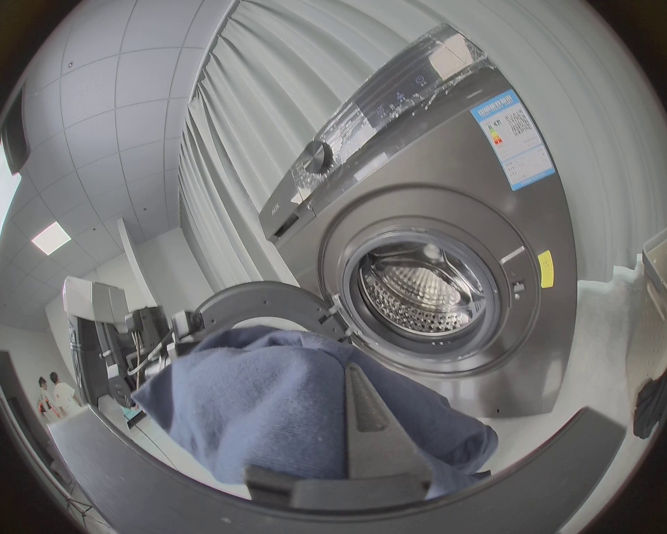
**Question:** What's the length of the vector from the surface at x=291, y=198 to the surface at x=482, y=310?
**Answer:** 47.1 cm

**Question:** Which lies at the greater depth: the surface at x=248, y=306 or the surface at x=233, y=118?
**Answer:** the surface at x=233, y=118

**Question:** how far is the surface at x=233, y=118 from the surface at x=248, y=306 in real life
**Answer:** 150.3 cm

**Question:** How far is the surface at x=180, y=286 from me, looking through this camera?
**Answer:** 303.6 cm

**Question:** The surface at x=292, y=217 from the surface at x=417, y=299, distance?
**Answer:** 51.1 cm

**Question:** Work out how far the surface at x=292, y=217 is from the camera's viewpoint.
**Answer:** 40.2 cm

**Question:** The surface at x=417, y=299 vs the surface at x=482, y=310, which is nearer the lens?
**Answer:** the surface at x=482, y=310

